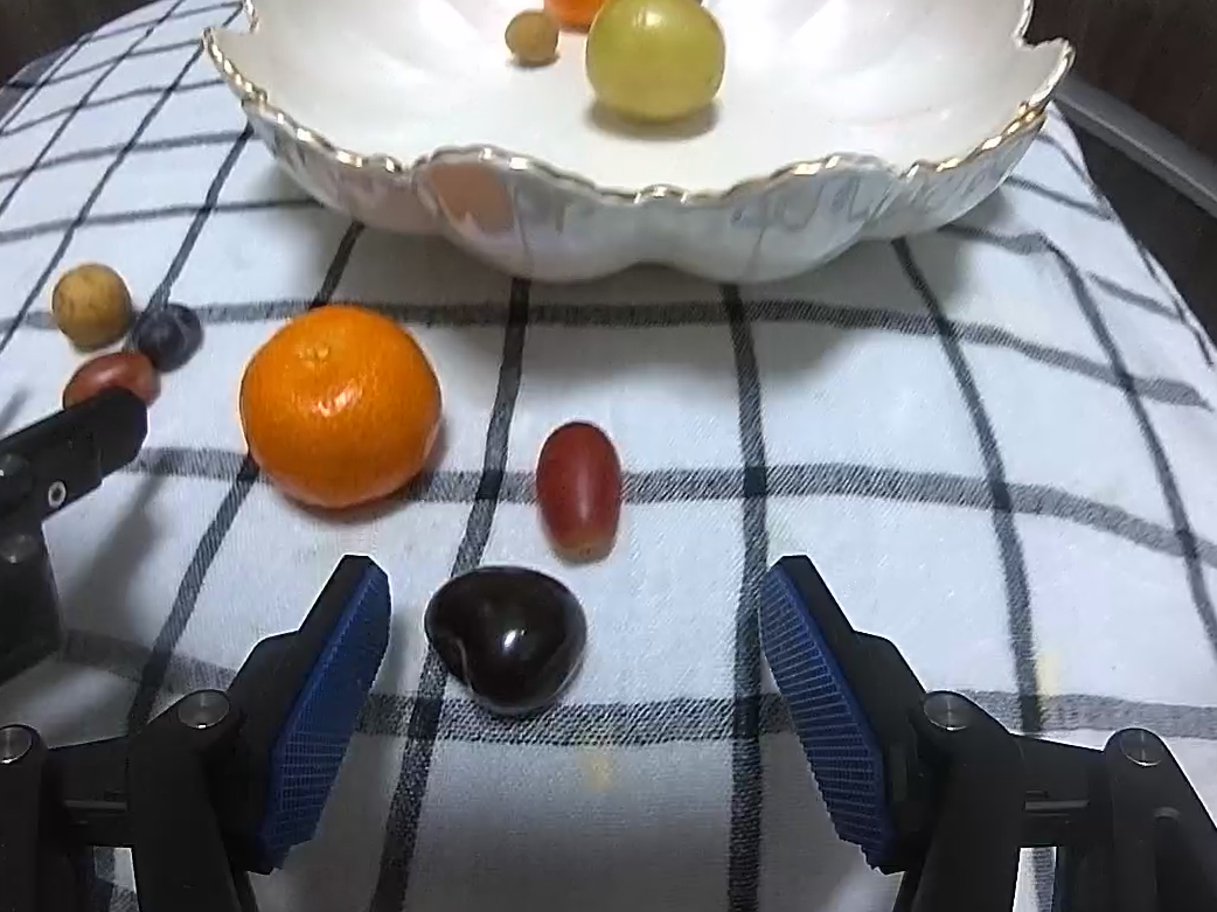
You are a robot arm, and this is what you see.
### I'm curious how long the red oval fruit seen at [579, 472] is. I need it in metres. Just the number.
0.029

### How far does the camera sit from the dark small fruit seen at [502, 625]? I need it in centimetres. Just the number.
11.5

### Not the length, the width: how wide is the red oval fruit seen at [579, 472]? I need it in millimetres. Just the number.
17

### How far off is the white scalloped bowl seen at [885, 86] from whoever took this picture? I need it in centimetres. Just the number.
24.7

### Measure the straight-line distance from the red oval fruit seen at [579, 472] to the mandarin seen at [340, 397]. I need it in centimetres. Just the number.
5.0

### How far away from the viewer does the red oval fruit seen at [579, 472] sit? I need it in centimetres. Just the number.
14.5

